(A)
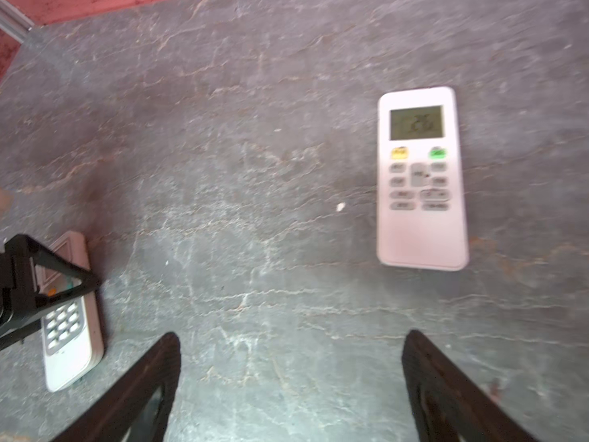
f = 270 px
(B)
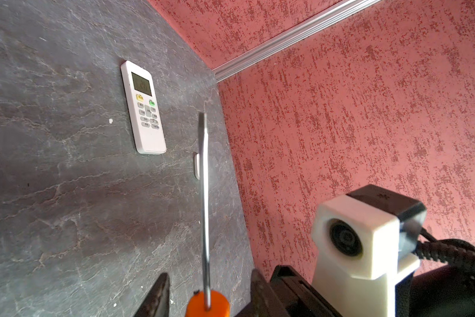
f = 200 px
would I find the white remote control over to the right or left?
left
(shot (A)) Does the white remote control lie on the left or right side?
right
